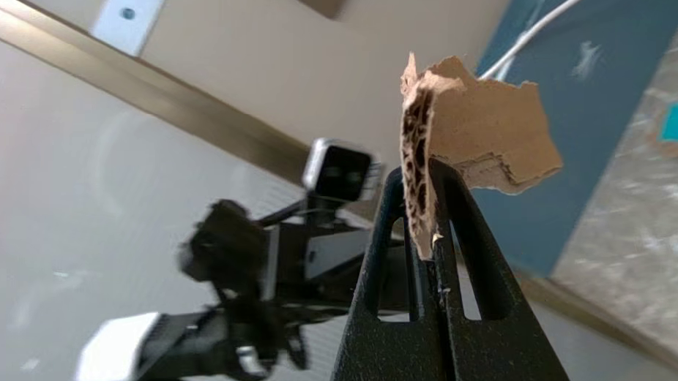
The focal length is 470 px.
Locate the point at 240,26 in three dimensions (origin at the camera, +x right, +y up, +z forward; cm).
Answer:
(-12.8, 21.5, 63.4)

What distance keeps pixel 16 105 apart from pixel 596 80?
73.9cm

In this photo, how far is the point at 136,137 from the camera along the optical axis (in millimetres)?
677

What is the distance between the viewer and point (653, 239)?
17.25 inches

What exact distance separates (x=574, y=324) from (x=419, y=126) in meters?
0.871

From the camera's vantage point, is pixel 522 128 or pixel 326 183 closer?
pixel 522 128

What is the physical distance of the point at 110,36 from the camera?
24.63 inches

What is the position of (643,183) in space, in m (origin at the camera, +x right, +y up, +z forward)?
(0.329, 0.007, 0.483)

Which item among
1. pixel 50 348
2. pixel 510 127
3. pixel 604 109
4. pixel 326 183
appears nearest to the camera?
pixel 510 127

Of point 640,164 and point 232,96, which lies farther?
point 232,96

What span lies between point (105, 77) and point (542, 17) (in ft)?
1.776

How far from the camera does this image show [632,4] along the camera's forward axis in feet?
1.731

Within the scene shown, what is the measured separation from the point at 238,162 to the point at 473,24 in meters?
0.384

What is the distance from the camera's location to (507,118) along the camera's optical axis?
12.8cm

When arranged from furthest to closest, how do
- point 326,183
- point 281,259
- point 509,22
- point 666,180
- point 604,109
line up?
point 509,22 > point 604,109 > point 666,180 > point 326,183 > point 281,259

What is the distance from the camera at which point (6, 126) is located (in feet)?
2.179

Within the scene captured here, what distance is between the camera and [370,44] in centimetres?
64.8

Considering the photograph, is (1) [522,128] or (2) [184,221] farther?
(2) [184,221]

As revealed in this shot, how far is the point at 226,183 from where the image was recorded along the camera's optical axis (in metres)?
0.683

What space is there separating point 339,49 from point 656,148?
0.409 m

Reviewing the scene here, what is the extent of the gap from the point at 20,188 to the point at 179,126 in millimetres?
235

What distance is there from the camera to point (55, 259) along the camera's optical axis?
70.2 centimetres

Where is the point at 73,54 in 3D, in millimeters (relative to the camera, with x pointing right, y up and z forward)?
(-328, 169, 617)
